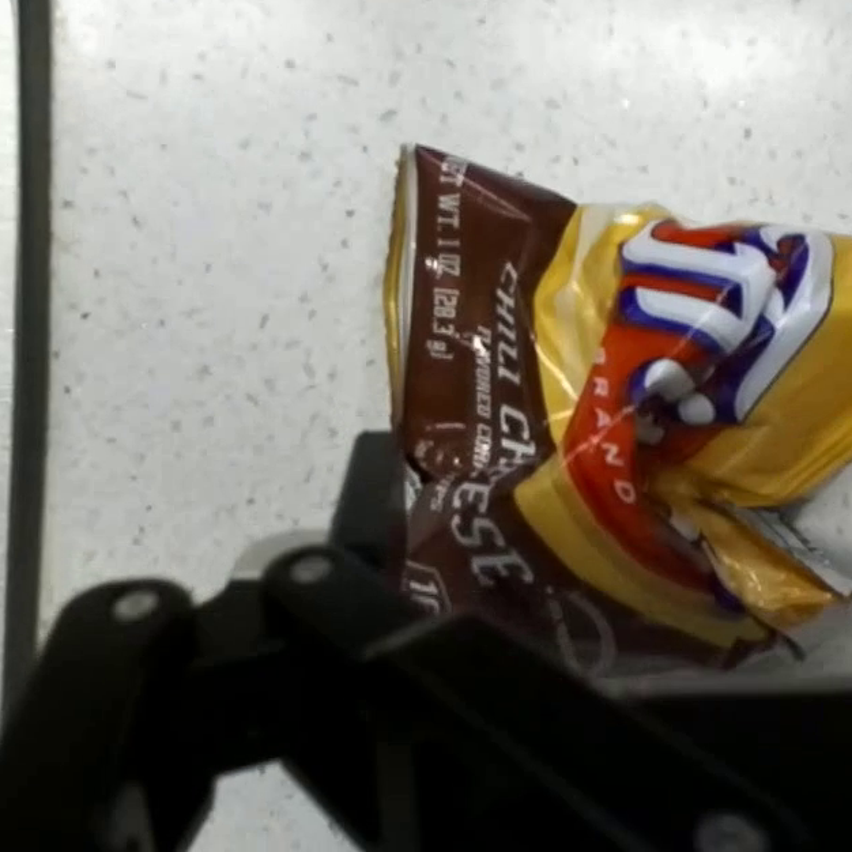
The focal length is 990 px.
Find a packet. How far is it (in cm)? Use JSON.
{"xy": [653, 366], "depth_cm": 16.4}
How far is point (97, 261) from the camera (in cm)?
22.5
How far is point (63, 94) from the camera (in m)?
0.223
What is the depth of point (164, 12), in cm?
22.1
